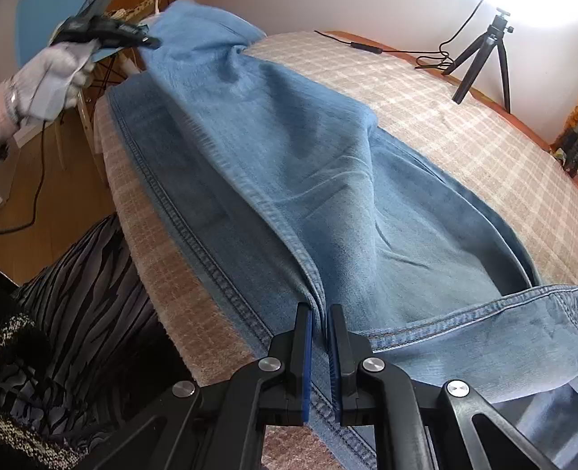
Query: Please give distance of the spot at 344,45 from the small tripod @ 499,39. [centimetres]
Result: 32.0 cm
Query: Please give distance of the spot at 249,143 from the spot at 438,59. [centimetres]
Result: 50.5 cm
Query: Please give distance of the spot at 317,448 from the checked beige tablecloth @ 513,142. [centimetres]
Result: 45.5 cm
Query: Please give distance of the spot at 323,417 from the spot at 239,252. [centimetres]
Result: 11.4 cm
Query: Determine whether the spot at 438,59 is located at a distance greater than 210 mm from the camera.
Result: yes
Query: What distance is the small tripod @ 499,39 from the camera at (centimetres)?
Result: 27.2 cm
